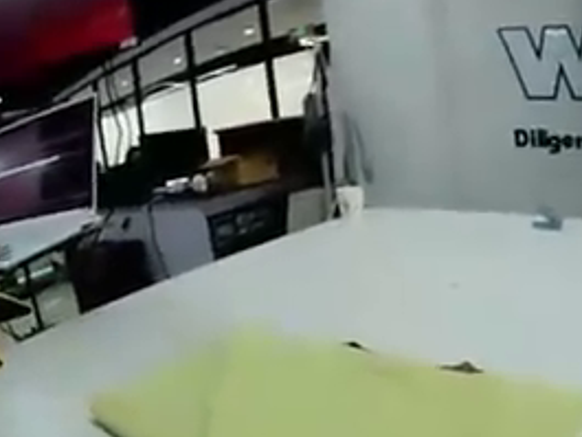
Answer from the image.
For this photo, is pixel <152, 299> or pixel <567, 95> closer to the camera?
=> Pixel <152, 299>.
For this photo, is pixel <438, 435> or pixel <389, 152> closer to the camera?
=> Pixel <438, 435>.
For this photo, is pixel <359, 77> or pixel <273, 260> closer to the camera?
=> Pixel <273, 260>.
Judging from the image, how far is pixel <567, 95> from pixel <438, 435> in m?
=> ~2.30 meters.
